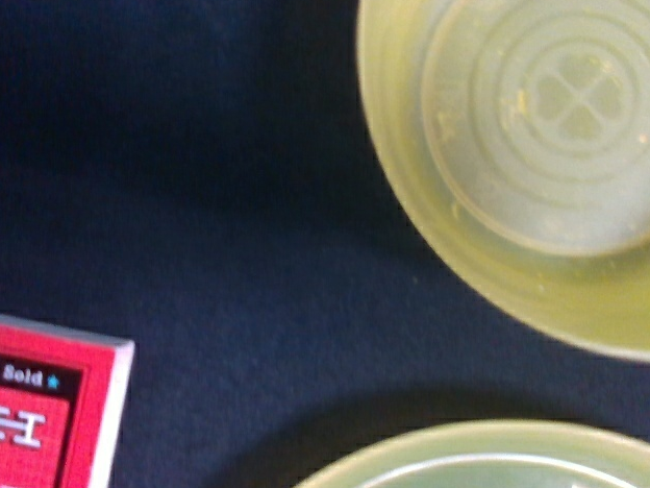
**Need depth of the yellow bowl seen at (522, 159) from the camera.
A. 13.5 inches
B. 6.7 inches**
B. 6.7 inches

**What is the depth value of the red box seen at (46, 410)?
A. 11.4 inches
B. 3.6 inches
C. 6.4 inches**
C. 6.4 inches

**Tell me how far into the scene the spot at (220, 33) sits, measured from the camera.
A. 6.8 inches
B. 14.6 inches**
A. 6.8 inches

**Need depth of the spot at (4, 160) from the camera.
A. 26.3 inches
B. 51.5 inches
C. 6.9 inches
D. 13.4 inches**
C. 6.9 inches

